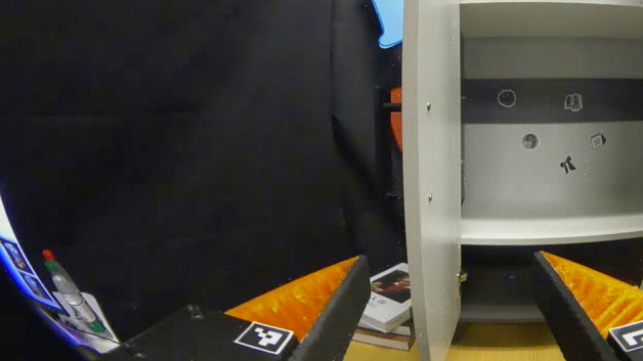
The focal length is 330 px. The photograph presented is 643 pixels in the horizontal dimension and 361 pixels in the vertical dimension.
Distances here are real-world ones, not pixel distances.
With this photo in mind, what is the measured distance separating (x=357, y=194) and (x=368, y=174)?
0.326ft

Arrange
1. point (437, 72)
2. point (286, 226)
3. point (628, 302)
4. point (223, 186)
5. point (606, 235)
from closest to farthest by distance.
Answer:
point (628, 302), point (437, 72), point (606, 235), point (223, 186), point (286, 226)

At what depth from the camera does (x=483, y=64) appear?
59.9cm

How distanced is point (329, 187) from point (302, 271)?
1.131 feet

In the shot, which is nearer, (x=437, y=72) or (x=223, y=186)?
(x=437, y=72)

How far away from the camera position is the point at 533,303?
1.701 ft

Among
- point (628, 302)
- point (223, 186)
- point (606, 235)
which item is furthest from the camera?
point (223, 186)

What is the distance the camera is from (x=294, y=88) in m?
0.982

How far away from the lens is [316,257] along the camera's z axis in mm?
1145

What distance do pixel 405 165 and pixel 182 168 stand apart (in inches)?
26.52

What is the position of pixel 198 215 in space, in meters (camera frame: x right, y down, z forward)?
(-0.332, 0.114, 0.822)

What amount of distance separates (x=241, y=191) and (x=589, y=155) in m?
0.879

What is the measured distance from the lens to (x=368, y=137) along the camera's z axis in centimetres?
112.5

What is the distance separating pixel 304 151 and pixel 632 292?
100.6 cm

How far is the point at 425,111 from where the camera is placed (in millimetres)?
258

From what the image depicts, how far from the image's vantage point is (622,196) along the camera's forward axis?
20.02 inches

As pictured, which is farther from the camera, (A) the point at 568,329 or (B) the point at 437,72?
(B) the point at 437,72

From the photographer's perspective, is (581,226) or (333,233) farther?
(333,233)

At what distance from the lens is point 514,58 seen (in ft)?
1.847

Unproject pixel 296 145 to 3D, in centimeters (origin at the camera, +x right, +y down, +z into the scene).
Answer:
(-7.9, -11.7, 102.8)

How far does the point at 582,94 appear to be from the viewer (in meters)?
0.515

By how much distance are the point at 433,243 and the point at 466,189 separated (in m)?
0.458

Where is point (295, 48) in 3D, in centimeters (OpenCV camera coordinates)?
(-10.4, -44.1, 95.3)
